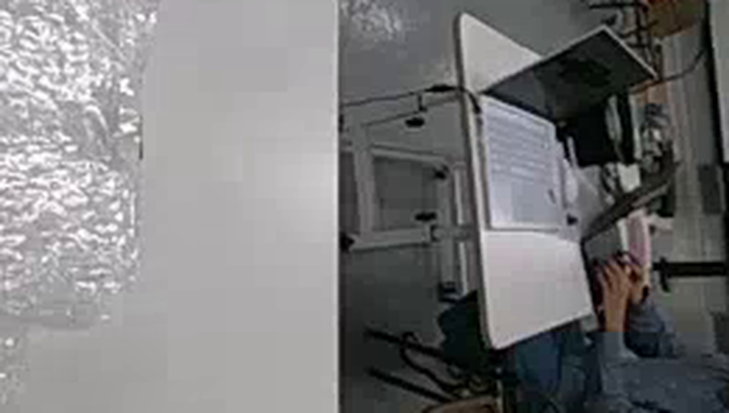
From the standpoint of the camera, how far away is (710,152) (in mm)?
6809

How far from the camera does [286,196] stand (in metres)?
0.512

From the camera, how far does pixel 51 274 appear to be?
323mm

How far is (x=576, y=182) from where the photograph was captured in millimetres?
1438

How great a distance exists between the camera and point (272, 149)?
50.5 centimetres

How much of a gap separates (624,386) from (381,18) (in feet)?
4.726

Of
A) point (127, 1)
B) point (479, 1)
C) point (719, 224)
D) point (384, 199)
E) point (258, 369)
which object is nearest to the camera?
point (127, 1)

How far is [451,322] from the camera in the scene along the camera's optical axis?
188.9cm

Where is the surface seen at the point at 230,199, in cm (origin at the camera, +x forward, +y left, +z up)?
(46.2, 10.3, 0.5)

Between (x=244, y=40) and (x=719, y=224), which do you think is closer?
(x=244, y=40)

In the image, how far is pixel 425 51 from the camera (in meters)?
2.405

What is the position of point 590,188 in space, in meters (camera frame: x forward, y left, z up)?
(1.548, -0.572, 0.047)

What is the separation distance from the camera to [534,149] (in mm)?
1252

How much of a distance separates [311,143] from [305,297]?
137 millimetres

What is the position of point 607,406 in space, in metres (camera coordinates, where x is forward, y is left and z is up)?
(1.434, -0.569, -0.469)

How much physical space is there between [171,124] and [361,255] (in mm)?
1538

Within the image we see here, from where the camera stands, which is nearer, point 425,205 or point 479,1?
point 425,205

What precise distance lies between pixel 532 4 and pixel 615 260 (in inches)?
84.84

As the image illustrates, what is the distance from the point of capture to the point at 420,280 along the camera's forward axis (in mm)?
2187

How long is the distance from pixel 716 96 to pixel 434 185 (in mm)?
5905

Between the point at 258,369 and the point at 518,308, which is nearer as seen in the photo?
the point at 258,369

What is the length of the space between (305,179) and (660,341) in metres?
1.538

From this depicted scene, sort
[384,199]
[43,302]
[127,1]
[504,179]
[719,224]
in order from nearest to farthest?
[43,302] < [127,1] < [504,179] < [384,199] < [719,224]
